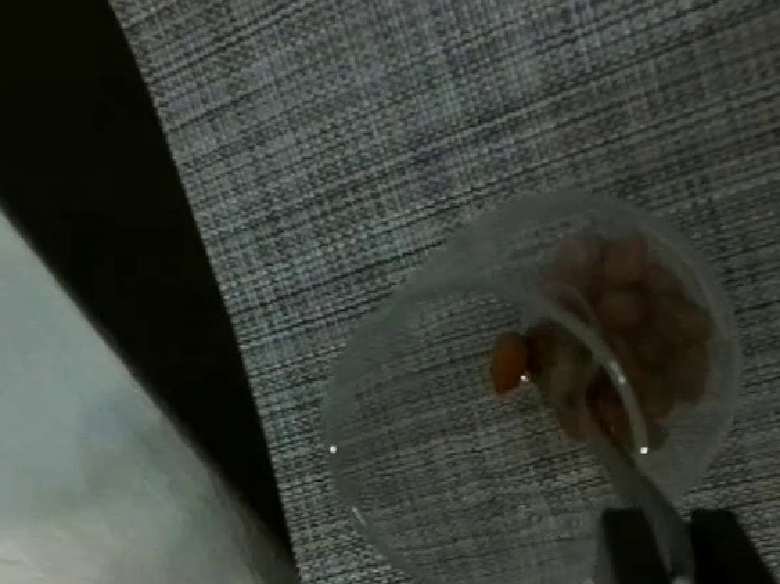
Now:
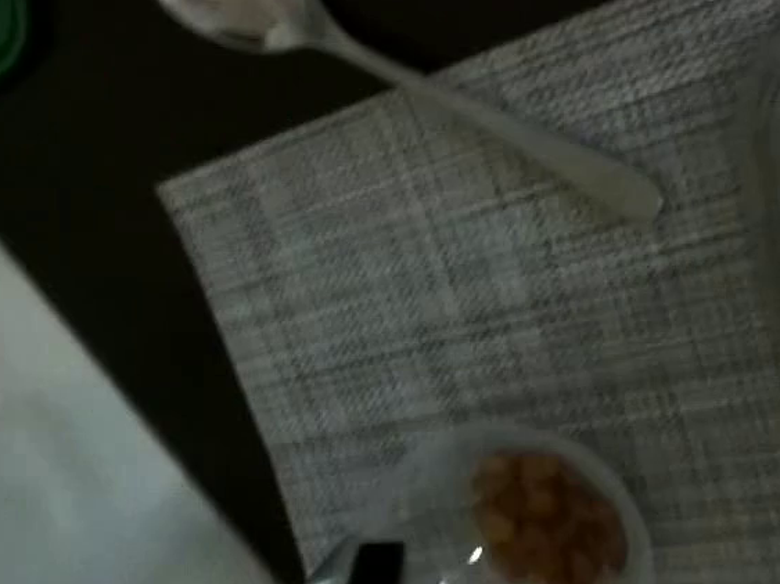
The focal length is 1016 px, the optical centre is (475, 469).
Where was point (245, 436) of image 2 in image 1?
[202, 305]
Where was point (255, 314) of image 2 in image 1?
[221, 147]
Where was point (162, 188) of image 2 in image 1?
[117, 0]
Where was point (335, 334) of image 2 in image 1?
[315, 159]
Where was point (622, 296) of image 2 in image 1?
[650, 66]
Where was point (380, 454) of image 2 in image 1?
[362, 302]
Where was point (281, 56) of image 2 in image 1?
out of view
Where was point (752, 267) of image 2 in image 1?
out of view
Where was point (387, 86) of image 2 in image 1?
out of view
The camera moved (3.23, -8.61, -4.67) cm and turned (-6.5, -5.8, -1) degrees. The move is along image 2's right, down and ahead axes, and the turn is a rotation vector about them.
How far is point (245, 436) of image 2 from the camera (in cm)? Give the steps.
Same point in image 1: (202, 305)
Lens distortion: small
Without the rotation = (202, 305) rotated by (6.5, 5.8, 1) degrees = (308, 185)
Shift in y = 185 - 436 = -251 px
Pixels from centre = 185 - 469 = -284 px
Depth = (focal length * move down - pixels from centre * move ahead) / shift = (1016 * (-8.61) - (-284) * (-4.67)) / (-251) = (-8747.76 - 1326.28) / (-251) = -10074.04 / (-251) = 40.1 cm
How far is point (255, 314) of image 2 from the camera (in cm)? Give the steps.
Same point in image 1: (221, 147)
Lens distortion: small
Without the rotation = (221, 147) rotated by (6.5, 5.8, 1) degrees = (326, 19)
Shift in y = 19 - 314 = -295 px
Pixels from centre = 19 - 469 = -450 px
Depth = (focal length * move down - pixels from centre * move ahead) / shift = (1016 * (-8.61) - (-450) * (-4.67)) / (-295) = (-8747.76 - 2101.5) / (-295) = -10849.26 / (-295) = 36.8 cm
